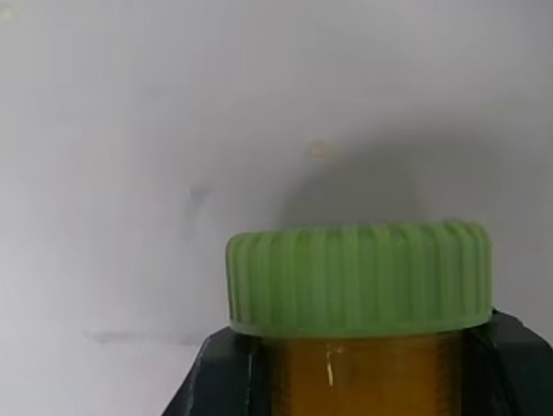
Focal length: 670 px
* **front-most of the spot at (436, 44), the spot at (358, 386):** The spot at (358, 386)
* **closer one (the spot at (477, 369), the spot at (294, 162)):** The spot at (477, 369)
* **the spot at (455, 248) distance to camera:** 76 mm
* **depth to the spot at (24, 189):** 106 mm
* **the spot at (119, 289) camera depth:** 106 mm
* **true distance the spot at (24, 189) to the spot at (477, 369):** 73 mm
